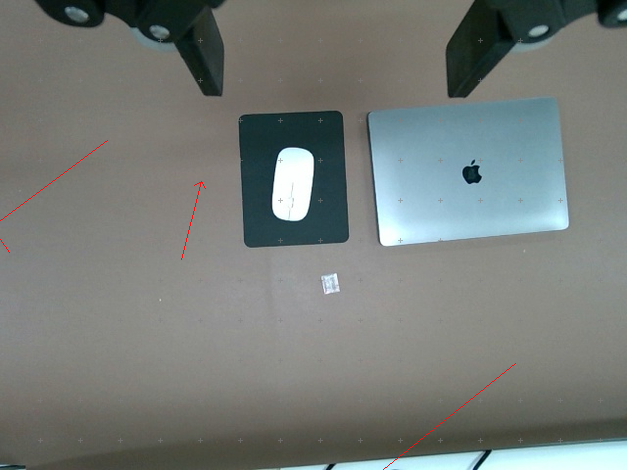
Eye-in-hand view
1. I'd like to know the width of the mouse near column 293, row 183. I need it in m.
0.058 m
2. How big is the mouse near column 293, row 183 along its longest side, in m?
0.114 m
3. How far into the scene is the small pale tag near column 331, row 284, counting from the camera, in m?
0.593 m
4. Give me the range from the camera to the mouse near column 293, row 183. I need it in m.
0.575 m
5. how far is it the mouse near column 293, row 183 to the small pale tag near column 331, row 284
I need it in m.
0.167 m
